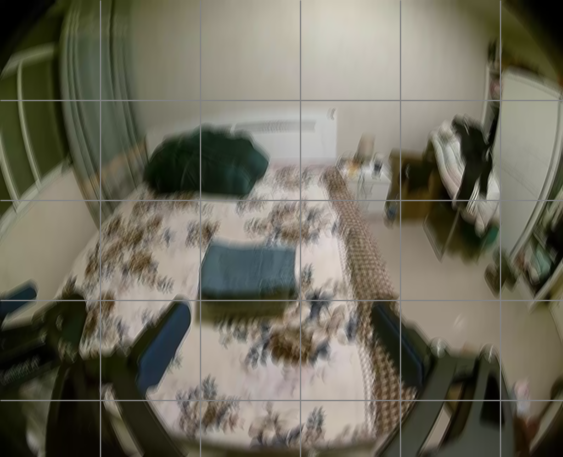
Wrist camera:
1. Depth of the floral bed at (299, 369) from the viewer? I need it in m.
0.58
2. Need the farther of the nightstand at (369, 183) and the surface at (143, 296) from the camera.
nightstand at (369, 183)
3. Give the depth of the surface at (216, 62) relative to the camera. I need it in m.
1.33
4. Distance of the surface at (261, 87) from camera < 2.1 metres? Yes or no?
yes
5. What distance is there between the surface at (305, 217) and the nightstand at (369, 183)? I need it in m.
0.88
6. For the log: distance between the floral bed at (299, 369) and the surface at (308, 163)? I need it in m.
1.66
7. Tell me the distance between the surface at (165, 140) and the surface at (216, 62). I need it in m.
0.90
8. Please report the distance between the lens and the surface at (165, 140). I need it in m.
1.76
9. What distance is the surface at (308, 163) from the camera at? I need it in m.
1.84
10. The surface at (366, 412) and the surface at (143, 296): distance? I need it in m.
0.94
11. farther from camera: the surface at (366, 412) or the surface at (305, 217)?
surface at (305, 217)
